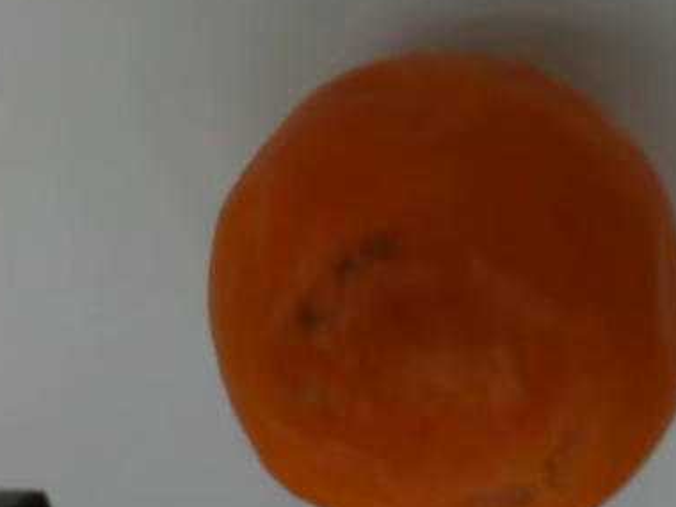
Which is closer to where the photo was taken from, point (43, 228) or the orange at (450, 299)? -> the orange at (450, 299)
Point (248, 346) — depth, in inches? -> 5.7 in
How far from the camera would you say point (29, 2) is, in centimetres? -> 18.9 cm
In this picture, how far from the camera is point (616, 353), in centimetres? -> 14.2 cm
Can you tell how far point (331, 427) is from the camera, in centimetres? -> 14.1 cm
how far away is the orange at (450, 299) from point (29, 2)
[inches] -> 3.9 in
